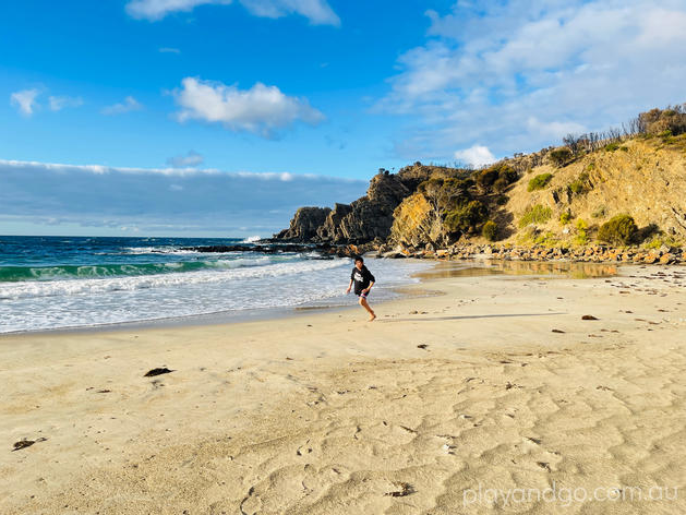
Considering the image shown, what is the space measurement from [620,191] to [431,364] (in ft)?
130

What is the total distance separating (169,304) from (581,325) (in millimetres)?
12861

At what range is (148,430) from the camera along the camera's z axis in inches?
154

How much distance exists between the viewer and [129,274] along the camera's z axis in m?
28.9

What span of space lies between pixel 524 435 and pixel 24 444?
15.3ft

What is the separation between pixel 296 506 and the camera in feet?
8.79

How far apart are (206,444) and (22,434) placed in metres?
1.99

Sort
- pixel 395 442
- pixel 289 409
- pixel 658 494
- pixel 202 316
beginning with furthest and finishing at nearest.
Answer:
pixel 202 316 > pixel 289 409 > pixel 395 442 > pixel 658 494

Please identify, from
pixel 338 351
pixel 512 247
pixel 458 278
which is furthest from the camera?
pixel 512 247

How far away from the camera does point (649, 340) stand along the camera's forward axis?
700 cm

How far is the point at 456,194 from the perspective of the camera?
52122 mm

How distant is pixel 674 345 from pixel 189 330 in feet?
33.0

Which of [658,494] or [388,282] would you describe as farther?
[388,282]

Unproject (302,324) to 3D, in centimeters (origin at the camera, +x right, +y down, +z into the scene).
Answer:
(-106, 177, 1018)

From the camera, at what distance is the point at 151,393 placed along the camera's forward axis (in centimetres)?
503

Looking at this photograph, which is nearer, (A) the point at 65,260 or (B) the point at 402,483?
(B) the point at 402,483

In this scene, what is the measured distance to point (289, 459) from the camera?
3.28 metres

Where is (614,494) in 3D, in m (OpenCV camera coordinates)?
(1.92, 1.68, 2.74)

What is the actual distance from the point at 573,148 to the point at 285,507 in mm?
67123

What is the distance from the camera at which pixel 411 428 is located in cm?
379

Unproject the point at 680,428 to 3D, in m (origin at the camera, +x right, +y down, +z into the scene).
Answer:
(3.18, 1.61, 3.65)

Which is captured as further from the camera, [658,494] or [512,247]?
[512,247]

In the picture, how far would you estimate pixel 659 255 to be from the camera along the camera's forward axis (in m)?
25.0
